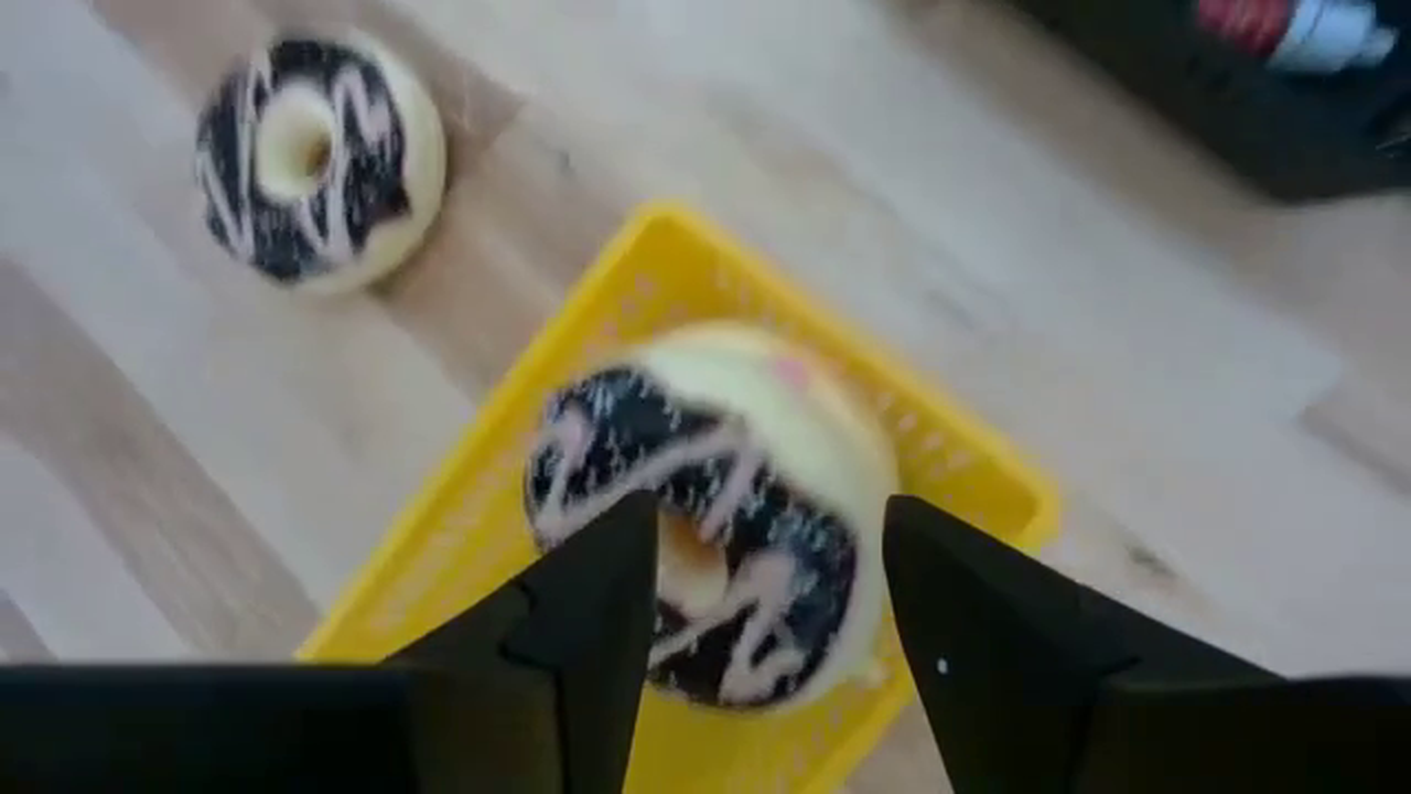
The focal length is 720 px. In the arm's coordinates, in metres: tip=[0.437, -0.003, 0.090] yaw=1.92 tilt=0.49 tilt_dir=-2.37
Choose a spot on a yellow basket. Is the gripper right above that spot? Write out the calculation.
Yellow basket: pixel (673, 276)
Spot straight below the gripper: (785, 515)
Error right in the image ≈ -0.032 m
Error up in the image ≈ 0.053 m
Image right, in the arm's axes = (cos(yaw), sin(yaw)) = (cos(1.92), sin(1.92)) = (-0.342, 0.940)
Image up, in the arm's axes = (-sin(yaw), cos(yaw)) = (-0.940, -0.342)
Move = error right × image right + error up × image up = -0.032 × (-0.342, 0.940) + 0.053 × (-0.940, -0.342) = (-0.039, -0.048) m
Goal = tip + move = (0.437, -0.003) + (-0.039, -0.048) = (0.398, -0.051) m
Length of the move = √((-0.039)² + (-0.048)²) = 0.062 m
Lined up (within 0.02 m)? 0.062 ≥ 0.02, so no
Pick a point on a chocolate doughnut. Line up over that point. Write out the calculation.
Chocolate doughnut: pixel (320, 140)
Spot straight below the gripper: (785, 515)
Error right in the image ≈ -0.148 m
Error up in the image ≈ 0.107 m
Image right, in the arm's axes = (cos(yaw), sin(yaw)) = (cos(1.92), sin(1.92)) = (-0.342, 0.940)
Image up, in the arm's axes = (-sin(yaw), cos(yaw)) = (-0.940, -0.342)
Move = error right × image right + error up × image up = -0.148 × (-0.342, 0.940) + 0.107 × (-0.940, -0.342) = (-0.050, -0.176) m
Goal = tip + move = (0.437, -0.003) + (-0.050, -0.176) = (0.387, -0.179) m
Length of the move = √((-0.050)² + (-0.176)²) = 0.183 m
Already lined up (within 0.02 m)? 0.183 ≥ 0.02, so no
